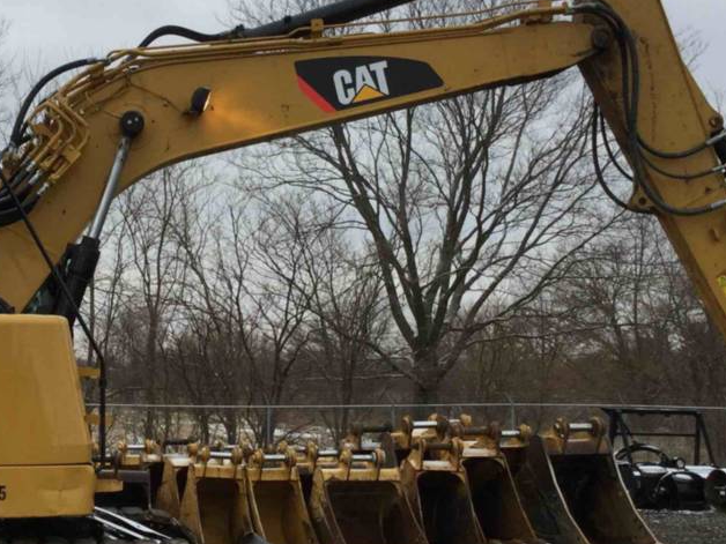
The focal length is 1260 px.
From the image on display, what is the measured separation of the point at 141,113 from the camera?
7.38 metres

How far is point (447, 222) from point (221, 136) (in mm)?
18513

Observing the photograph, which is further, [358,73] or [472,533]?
[472,533]

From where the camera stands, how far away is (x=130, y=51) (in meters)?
7.36

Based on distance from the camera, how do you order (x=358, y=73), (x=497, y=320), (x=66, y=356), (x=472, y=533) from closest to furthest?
(x=66, y=356), (x=358, y=73), (x=472, y=533), (x=497, y=320)

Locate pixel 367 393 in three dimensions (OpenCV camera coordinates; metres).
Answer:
(0.07, 2.56, 26.79)

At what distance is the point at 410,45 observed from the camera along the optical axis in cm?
789

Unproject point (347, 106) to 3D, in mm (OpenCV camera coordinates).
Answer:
(-103, -995, 7716)

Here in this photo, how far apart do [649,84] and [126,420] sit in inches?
673

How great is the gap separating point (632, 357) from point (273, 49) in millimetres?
24031

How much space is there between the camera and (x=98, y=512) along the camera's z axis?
7730 millimetres

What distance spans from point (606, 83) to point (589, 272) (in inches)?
697

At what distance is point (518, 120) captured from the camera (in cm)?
2565

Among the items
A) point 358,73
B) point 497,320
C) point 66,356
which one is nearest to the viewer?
point 66,356

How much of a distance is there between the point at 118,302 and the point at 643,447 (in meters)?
12.7

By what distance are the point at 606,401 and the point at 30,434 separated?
24.9m

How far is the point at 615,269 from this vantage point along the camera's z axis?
85.9ft

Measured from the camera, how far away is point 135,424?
77.3ft

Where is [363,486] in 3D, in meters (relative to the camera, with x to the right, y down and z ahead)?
(0.00, 2.19, 12.85)

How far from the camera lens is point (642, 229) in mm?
27352

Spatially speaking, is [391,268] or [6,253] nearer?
[6,253]

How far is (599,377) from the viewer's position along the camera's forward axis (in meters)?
30.3
